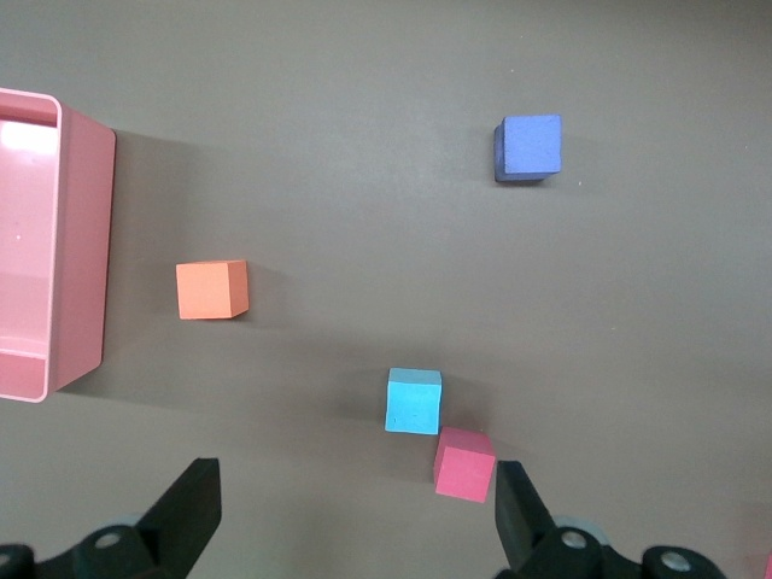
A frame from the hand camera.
By how much should the gripper move forward to bring its tips level with the red block at (465,461) (mm)? A rough figure will do. Say it as you would aloud. -> three hundred fifty-four millimetres
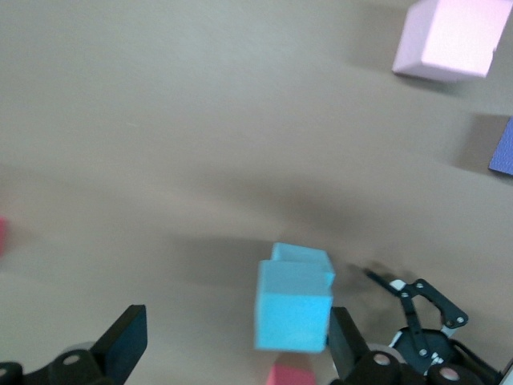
By how much should the gripper move forward to bring its tips level with the red block at (278,373) (mm)? A rough figure will do. Say it as you would aloud. -> two hundred forty-two millimetres
